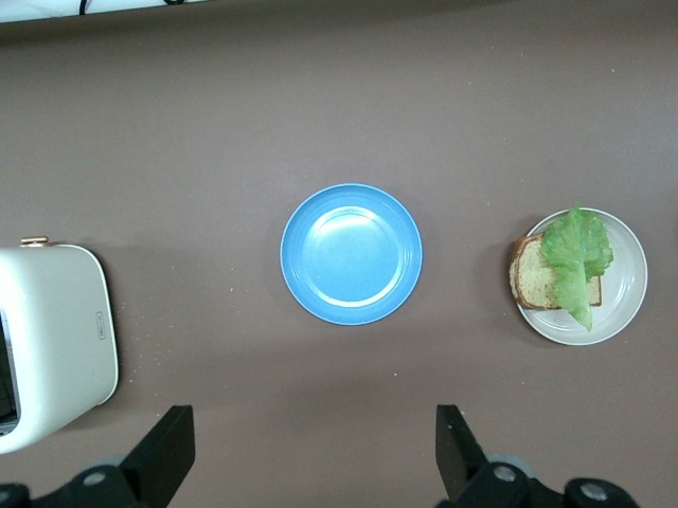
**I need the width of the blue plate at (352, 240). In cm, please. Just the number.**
20

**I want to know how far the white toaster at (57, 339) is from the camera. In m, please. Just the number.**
0.46

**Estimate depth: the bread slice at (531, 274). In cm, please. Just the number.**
56

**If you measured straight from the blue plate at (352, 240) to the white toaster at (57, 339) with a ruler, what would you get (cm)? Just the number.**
38

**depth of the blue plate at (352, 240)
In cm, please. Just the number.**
59

